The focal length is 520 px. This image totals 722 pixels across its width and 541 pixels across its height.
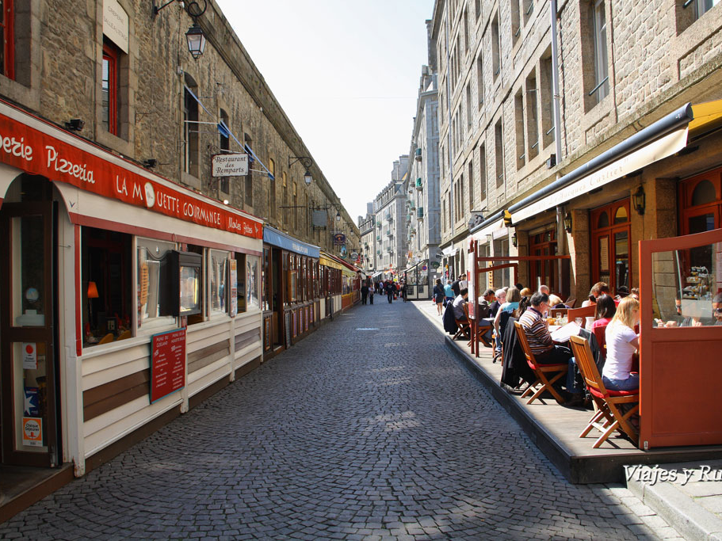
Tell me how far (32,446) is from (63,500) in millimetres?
723

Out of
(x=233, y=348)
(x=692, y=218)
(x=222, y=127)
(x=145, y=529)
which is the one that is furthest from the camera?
(x=222, y=127)

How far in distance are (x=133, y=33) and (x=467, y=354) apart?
25.3ft

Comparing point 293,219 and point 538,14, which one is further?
point 293,219

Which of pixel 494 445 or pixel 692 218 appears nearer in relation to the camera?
pixel 494 445

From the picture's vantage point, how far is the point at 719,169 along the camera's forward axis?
20.4 feet

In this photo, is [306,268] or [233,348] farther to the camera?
[306,268]

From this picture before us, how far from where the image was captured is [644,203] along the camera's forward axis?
7.41 m

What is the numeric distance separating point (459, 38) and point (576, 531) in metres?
24.1

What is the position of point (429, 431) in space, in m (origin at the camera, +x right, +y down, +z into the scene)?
(0.75, 1.76, 5.63)

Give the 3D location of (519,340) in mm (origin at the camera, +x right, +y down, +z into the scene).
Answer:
(1973, 877, 6387)

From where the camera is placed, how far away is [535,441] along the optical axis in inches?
198

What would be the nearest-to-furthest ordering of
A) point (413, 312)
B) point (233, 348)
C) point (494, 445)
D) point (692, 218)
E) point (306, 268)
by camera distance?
point (494, 445)
point (692, 218)
point (233, 348)
point (306, 268)
point (413, 312)

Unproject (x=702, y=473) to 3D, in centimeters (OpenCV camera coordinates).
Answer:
(249, 148, 369)

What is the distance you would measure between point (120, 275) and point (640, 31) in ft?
27.9

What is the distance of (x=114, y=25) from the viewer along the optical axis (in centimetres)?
704

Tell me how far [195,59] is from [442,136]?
24.4 m

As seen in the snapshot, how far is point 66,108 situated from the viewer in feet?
19.7

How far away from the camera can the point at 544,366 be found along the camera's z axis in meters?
6.02

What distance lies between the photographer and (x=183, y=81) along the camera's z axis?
9.15 metres

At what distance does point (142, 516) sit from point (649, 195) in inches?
285

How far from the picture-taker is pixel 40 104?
5.52 metres

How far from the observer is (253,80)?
44.9 feet
